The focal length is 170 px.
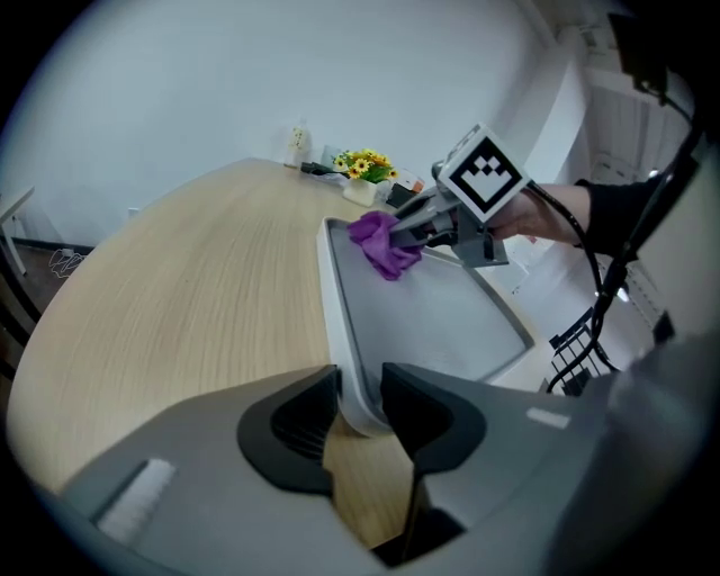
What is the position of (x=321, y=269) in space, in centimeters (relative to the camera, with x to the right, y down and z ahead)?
(-4.3, -1.9, 18.3)

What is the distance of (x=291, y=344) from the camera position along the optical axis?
4.62 inches

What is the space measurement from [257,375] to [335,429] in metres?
0.060

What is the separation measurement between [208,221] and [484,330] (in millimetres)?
383

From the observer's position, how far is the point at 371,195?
1.631 feet

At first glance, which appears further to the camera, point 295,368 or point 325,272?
point 325,272

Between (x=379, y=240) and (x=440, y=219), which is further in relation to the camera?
(x=379, y=240)

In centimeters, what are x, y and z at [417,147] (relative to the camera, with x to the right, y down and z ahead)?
(29.5, -71.0, 70.1)

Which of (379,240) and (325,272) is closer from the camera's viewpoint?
(325,272)

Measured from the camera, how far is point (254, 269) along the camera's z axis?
15.4cm

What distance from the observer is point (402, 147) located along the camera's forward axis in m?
0.692

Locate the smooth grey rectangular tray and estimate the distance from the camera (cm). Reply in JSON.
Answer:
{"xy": [434, 316], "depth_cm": 16.5}

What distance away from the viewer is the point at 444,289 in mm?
216

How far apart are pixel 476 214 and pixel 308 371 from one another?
7.41 inches

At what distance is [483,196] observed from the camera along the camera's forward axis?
0.403 ft

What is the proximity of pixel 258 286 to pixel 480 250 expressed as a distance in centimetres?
24.7

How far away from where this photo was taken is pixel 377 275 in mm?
208

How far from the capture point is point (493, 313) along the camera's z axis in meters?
0.223
